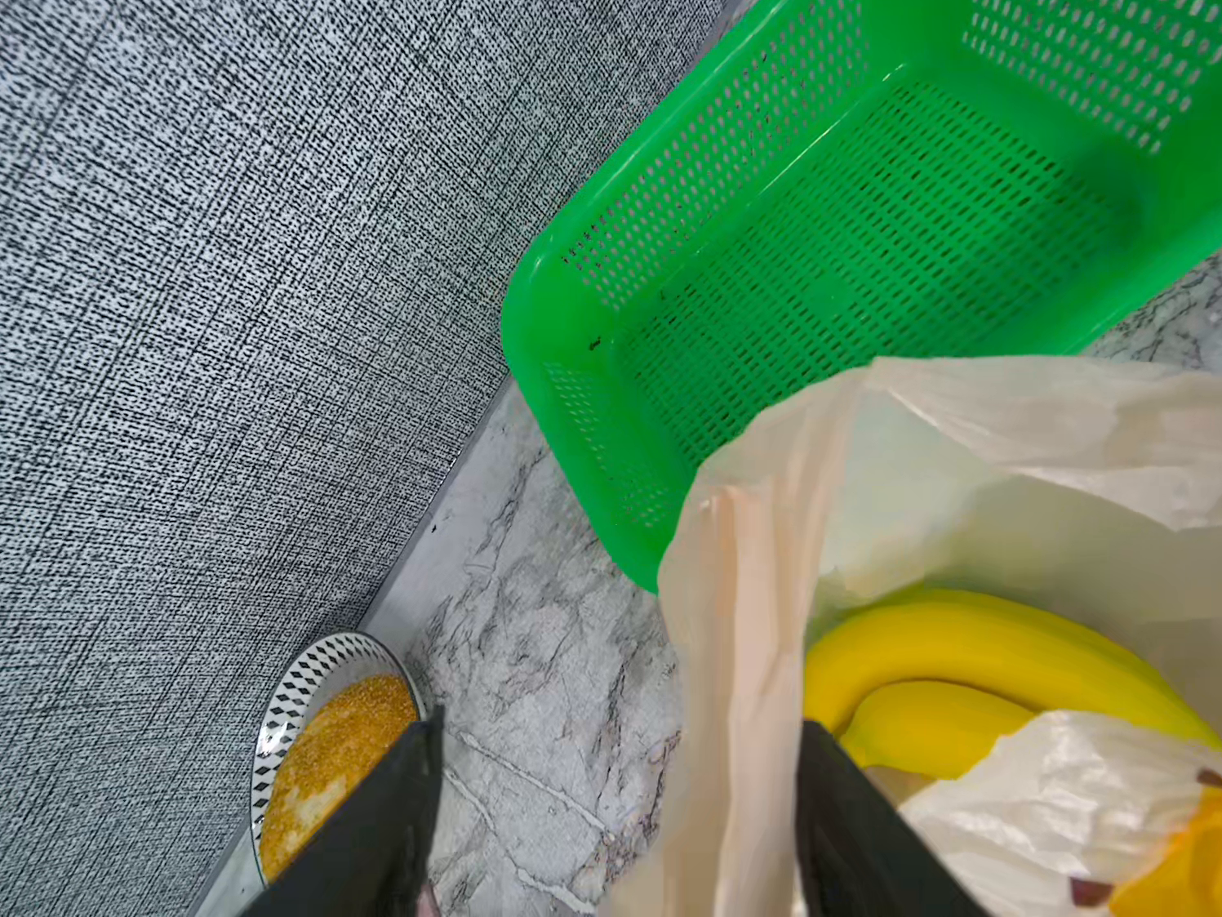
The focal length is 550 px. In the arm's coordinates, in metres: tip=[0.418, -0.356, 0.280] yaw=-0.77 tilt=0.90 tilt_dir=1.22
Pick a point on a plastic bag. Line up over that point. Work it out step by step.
Plastic bag: pixel (1207, 523)
Where the gripper would land: (806, 668)
Gap right in the picture ≈ 0.122 m
Gap up in the picture ≈ 0.041 m
Picture right, in the arm's axes = (cos(yaw), sin(yaw)) = (cos(-0.77), sin(-0.77)) = (0.718, -0.696)
Picture up, in the arm's axes = (-sin(yaw), cos(yaw)) = (0.696, 0.718)
Move = gap right × picture right + gap up × picture up = 0.122 × (0.718, -0.696) + 0.041 × (0.696, 0.718) = (0.116, -0.055) m
Target = tip + move = (0.418, -0.356) + (0.116, -0.055) = (0.534, -0.411) m
Distance to move = √(0.116² + (-0.055)²) = 0.128 m
Already lined up (within 0.02 m)? 0.128 ≥ 0.02, so no
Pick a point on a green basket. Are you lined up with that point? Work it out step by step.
Green basket: pixel (979, 132)
Where the gripper would land: (806, 668)
Gap right in the picture ≈ 0.138 m
Gap up in the picture ≈ 0.296 m
Picture right, in the arm's axes = (cos(yaw), sin(yaw)) = (cos(-0.77), sin(-0.77)) = (0.718, -0.696)
Picture up, in the arm's axes = (-sin(yaw), cos(yaw)) = (0.696, 0.718)
Move = gap right × picture right + gap up × picture up = 0.138 × (0.718, -0.696) + 0.296 × (0.696, 0.718) = (0.305, 0.116) m
Target = tip + move = (0.418, -0.356) + (0.305, 0.116) = (0.723, -0.240) m
Distance to move = √(0.305² + 0.116²) = 0.326 m
Lined up (within 0.02 m)? 0.326 ≥ 0.02, so no
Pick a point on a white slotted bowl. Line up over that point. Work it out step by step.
White slotted bowl: pixel (348, 656)
Where the gripper would land: (806, 668)
Gap right in the picture ≈ -0.371 m
Gap up in the picture ≈ 0.000 m
Picture right, in the arm's axes = (cos(yaw), sin(yaw)) = (cos(-0.77), sin(-0.77)) = (0.718, -0.696)
Picture up, in the arm's axes = (-sin(yaw), cos(yaw)) = (0.696, 0.718)
Move = gap right × picture right + gap up × picture up = -0.371 × (0.718, -0.696) + 0.000 × (0.696, 0.718) = (-0.266, 0.258) m
Target = tip + move = (0.418, -0.356) + (-0.266, 0.258) = (0.152, -0.098) m
Distance to move = √((-0.266)² + 0.258²) = 0.371 m
Already lined up (within 0.02 m)? 0.371 ≥ 0.02, so no
